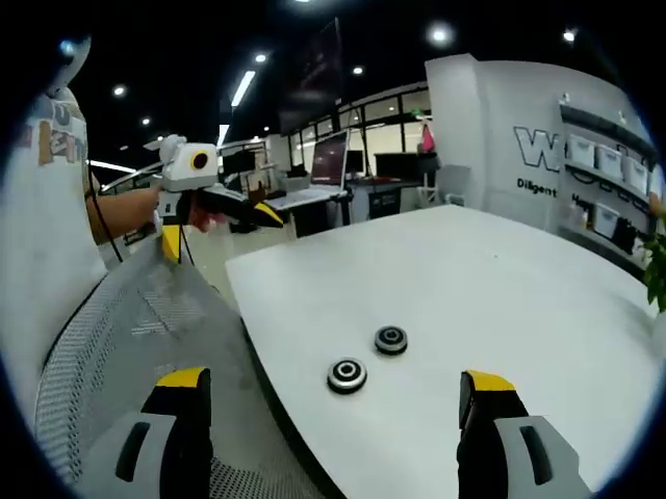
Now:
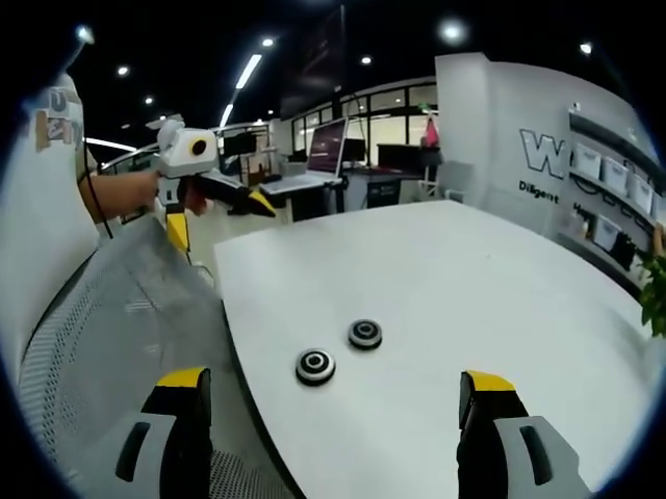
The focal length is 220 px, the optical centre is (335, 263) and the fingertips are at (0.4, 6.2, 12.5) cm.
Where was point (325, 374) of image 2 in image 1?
[357, 382]
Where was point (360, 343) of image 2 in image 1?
[387, 349]
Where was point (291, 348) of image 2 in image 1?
[321, 359]
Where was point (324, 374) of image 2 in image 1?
[356, 382]
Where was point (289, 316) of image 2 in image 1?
[313, 329]
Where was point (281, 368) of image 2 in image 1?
[313, 379]
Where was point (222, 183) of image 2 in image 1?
[226, 196]
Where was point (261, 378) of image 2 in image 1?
[294, 390]
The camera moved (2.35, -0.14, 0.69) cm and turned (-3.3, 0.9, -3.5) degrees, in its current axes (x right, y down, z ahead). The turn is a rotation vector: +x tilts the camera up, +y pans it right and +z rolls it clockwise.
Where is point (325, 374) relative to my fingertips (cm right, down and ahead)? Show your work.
In image 1: (357, 382)
Lens distortion: too large to triangulate
Depth ~ 20.8 cm
Right of the camera ~ -1.1 cm
Down from the camera ~ 11.6 cm
Offset = (right, down, depth) - fingertips = (-1.1, 11.6, 20.8) - (0.4, 6.2, 12.5) = (-1.5, 5.4, 8.3) cm
Between the fingers? no
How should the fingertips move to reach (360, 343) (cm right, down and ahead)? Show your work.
In image 1: (387, 349)
Lens distortion: too large to triangulate
Depth ~ 24.8 cm
Right of the camera ~ 2.9 cm
Down from the camera ~ 9.5 cm
Offset = (right, down, depth) - fingertips = (2.9, 9.5, 24.8) - (0.4, 6.2, 12.5) = (2.5, 3.3, 12.3) cm
Between the fingers? no
